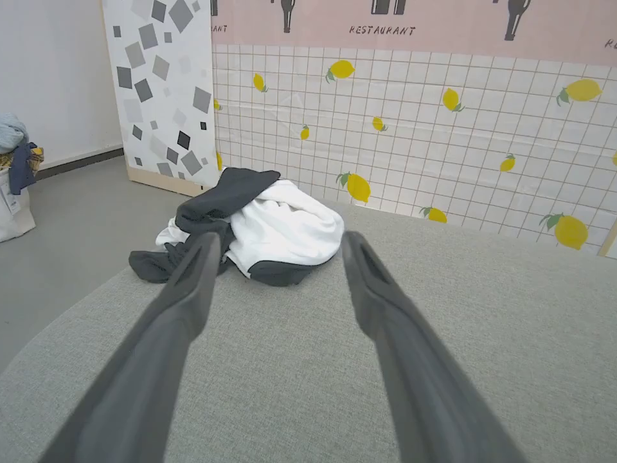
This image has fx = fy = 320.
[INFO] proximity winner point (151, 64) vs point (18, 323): Point (18, 323)
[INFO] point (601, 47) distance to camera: 73.3 cm
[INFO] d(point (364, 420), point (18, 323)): 85.7 cm
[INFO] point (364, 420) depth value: 23.5 cm
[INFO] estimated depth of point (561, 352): 29.8 cm
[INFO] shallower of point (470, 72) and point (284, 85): Point (470, 72)
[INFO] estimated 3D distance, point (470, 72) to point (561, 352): 76.8 cm
